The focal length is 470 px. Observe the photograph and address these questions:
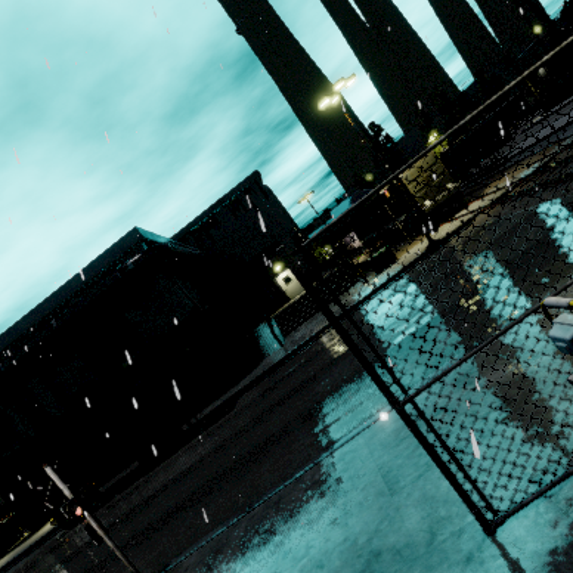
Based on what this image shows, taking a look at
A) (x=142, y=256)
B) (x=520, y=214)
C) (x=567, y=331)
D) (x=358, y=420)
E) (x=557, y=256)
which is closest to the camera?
(x=567, y=331)

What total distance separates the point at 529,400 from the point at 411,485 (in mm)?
1725

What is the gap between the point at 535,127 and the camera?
59.5m

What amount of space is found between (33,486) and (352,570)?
5533mm

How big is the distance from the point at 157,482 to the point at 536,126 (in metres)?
61.2

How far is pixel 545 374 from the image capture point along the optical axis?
5.83m

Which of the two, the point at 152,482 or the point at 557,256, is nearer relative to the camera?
the point at 557,256

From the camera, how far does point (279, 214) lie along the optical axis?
58.0 metres

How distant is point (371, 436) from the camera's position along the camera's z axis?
7589 mm

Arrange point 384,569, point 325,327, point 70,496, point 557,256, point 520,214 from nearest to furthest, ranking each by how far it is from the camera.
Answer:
1. point 384,569
2. point 70,496
3. point 557,256
4. point 520,214
5. point 325,327

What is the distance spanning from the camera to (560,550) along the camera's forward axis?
11.0ft

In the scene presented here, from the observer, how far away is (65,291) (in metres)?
27.4

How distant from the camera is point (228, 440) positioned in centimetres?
1604

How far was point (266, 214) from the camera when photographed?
5849cm

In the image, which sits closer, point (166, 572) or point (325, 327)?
point (166, 572)

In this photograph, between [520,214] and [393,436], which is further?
[520,214]

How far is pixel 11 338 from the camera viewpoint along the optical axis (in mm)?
27448

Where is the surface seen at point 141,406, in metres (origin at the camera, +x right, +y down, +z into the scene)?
(-6.76, 5.66, 21.31)

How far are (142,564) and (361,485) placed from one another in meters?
6.85

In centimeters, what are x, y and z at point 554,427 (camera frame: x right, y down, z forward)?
(277, 148, 476)

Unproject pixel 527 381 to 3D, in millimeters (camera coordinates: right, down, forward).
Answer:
(3076, 1244, 5945)

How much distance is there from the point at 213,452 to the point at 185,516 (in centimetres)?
455

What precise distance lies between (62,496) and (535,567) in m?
23.4
